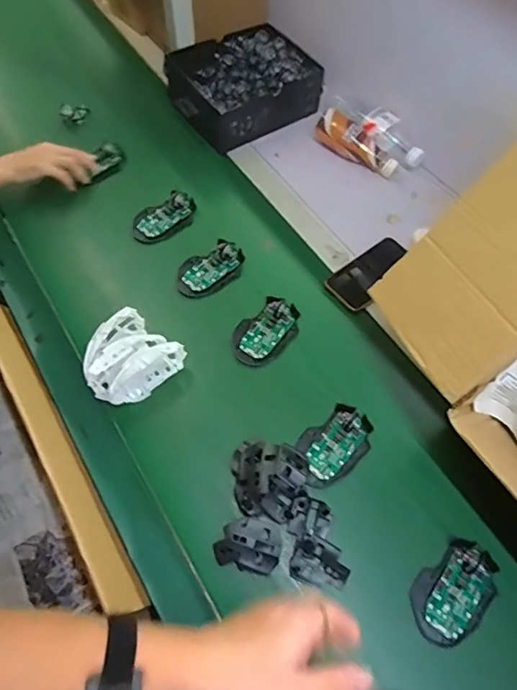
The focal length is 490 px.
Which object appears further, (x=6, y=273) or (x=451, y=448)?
(x=6, y=273)

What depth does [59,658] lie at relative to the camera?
1.042 ft

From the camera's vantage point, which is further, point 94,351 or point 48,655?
point 94,351

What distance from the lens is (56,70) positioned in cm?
112.7

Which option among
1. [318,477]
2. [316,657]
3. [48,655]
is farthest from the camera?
[318,477]

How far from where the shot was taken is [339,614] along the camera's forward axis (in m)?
0.409

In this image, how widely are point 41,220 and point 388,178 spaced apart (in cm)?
60.7

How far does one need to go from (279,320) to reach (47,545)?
50.6cm

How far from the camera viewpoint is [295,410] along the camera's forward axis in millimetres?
756

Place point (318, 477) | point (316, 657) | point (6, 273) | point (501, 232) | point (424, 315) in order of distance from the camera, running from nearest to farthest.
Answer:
point (316, 657) < point (501, 232) < point (424, 315) < point (318, 477) < point (6, 273)

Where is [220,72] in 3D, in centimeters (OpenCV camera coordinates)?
(-7.1, -51.3, 91.8)

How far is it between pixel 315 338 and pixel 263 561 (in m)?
0.344

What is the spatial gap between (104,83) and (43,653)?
1146 millimetres

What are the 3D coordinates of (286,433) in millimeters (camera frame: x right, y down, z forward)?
(43, 137, 750)

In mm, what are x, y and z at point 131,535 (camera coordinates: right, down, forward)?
(-155, 232, 596)

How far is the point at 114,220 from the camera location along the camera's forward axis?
2.766 ft

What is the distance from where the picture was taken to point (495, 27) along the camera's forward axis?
0.760 m

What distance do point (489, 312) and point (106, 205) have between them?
2.132 feet

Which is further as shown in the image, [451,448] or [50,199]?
[50,199]

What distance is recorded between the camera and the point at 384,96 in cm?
94.3

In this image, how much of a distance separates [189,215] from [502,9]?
0.576m

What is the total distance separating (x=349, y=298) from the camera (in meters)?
0.734

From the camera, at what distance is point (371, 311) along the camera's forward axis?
0.739 metres
